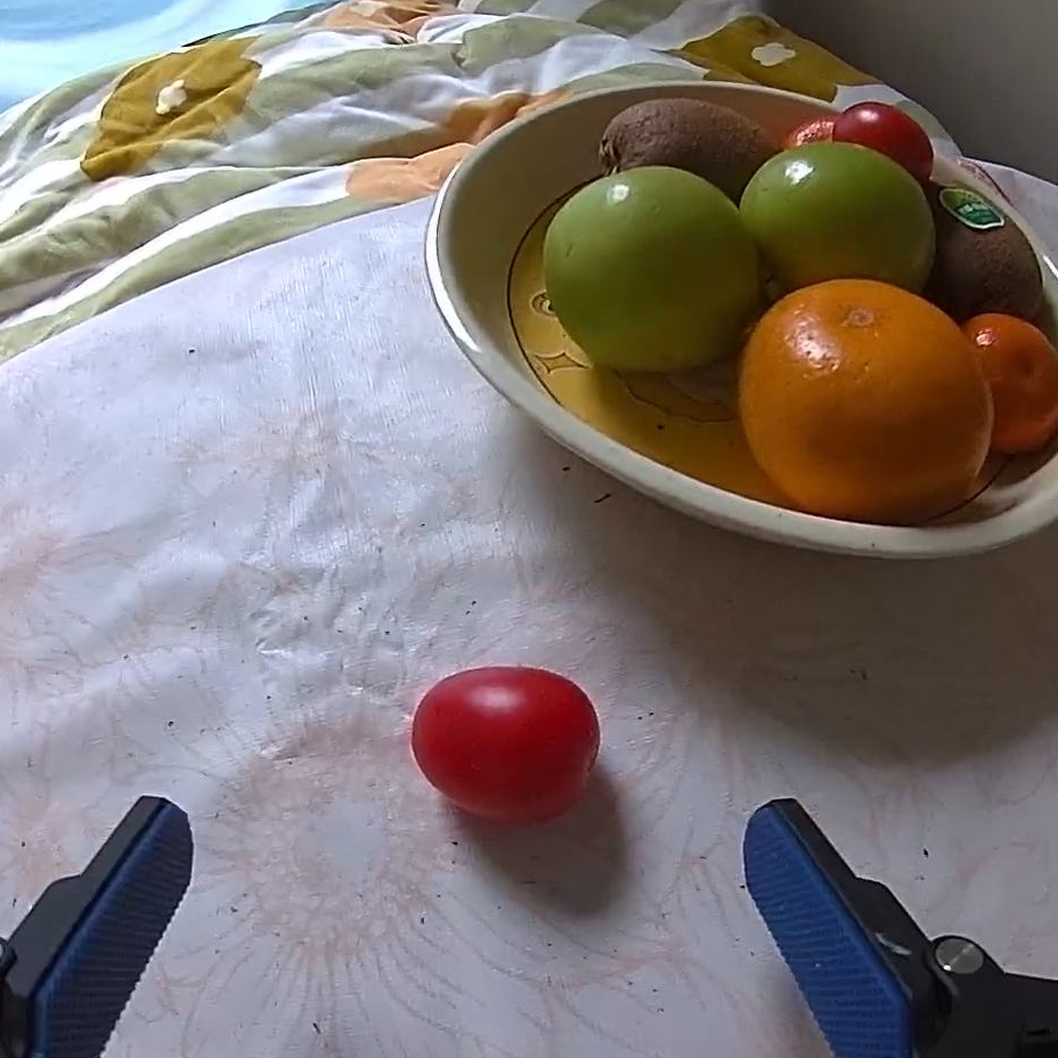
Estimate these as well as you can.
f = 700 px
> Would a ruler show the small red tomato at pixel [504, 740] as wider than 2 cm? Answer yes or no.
yes
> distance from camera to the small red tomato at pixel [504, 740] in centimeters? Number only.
12.2
